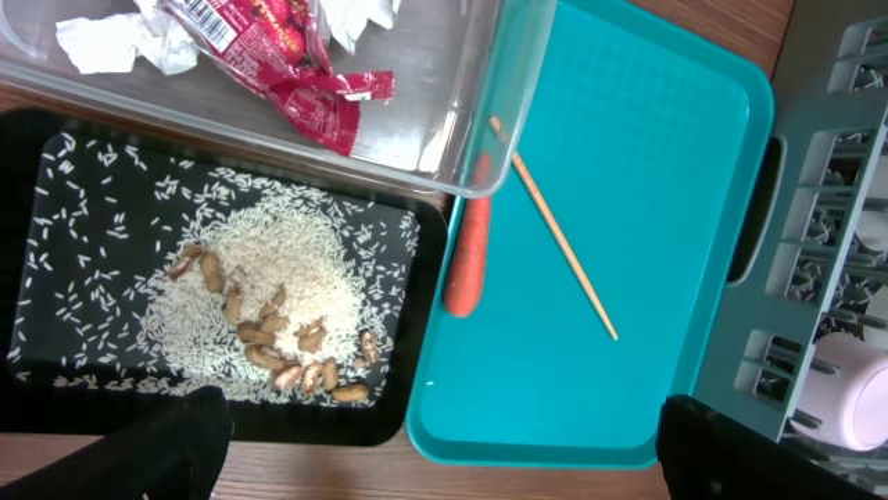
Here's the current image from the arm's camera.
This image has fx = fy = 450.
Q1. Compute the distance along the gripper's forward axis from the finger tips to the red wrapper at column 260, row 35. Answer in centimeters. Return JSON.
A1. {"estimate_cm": 22.6}

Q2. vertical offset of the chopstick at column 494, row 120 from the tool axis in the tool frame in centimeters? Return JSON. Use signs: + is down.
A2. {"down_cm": -1.8}

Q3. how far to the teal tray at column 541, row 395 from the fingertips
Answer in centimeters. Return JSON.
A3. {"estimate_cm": 35.1}

